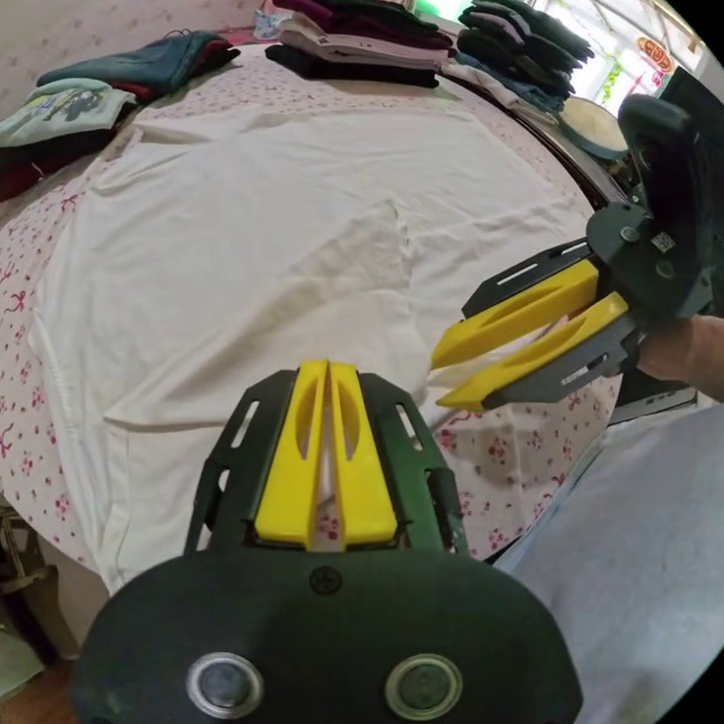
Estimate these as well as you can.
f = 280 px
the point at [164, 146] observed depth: 8.7 inches
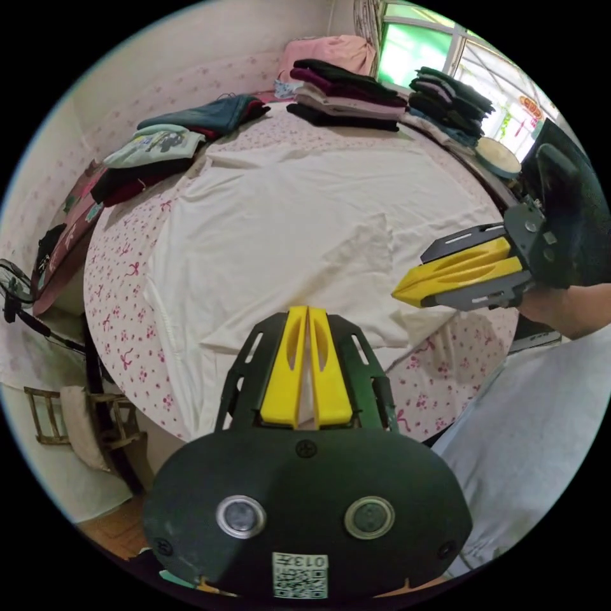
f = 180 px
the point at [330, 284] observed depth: 7.4 inches
